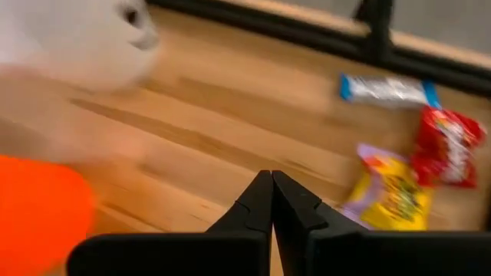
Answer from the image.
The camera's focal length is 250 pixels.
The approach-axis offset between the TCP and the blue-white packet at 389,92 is 13.4 cm.
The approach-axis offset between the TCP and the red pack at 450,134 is 10.9 cm.
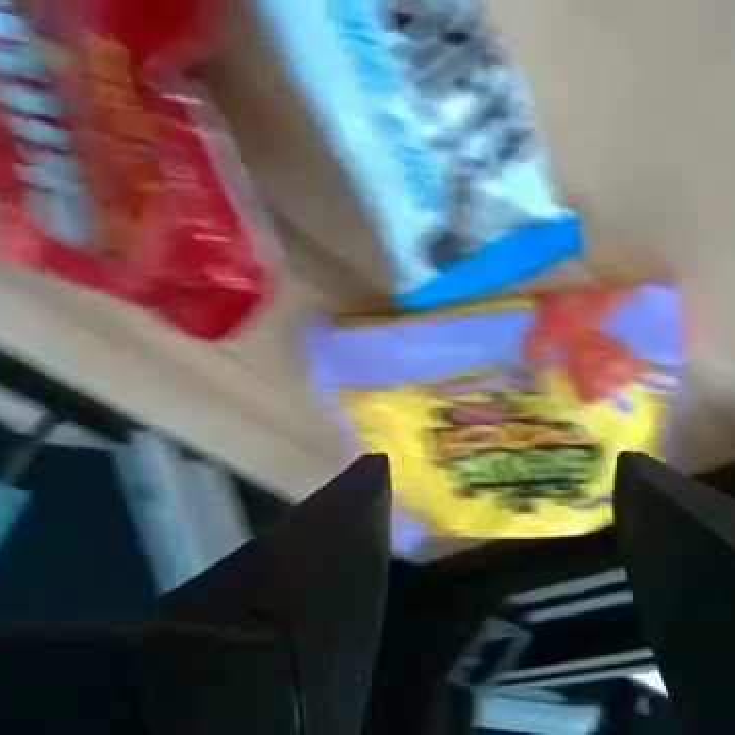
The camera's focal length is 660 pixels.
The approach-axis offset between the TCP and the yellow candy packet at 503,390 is 2.8 cm.
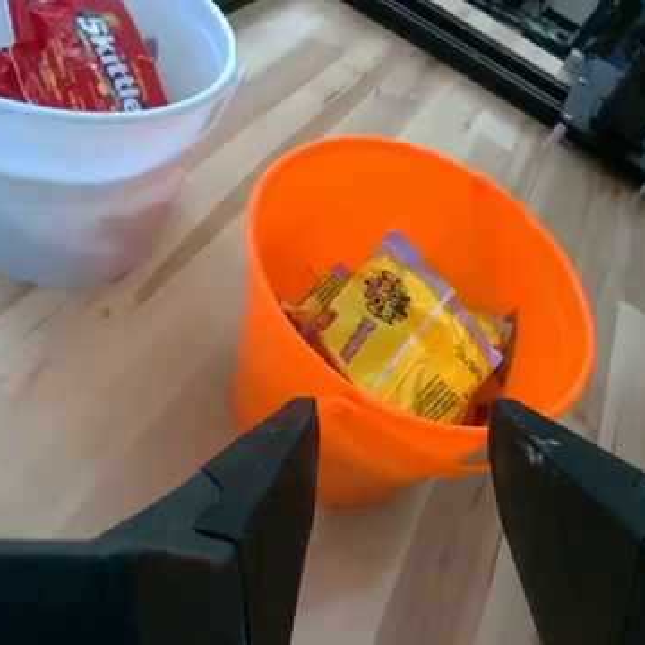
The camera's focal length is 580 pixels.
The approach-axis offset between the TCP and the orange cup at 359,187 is 17.9 cm.
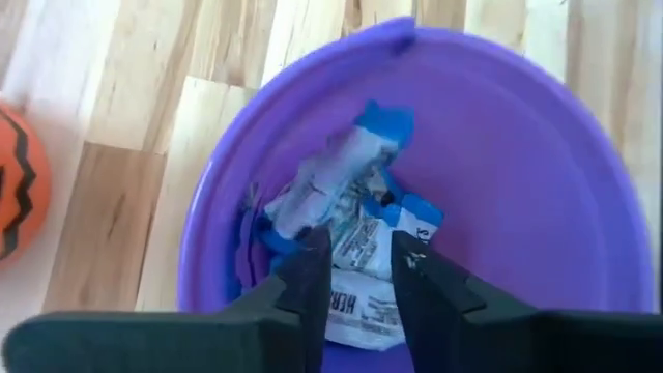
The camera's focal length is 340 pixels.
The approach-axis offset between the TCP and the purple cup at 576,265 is 2.6 cm.
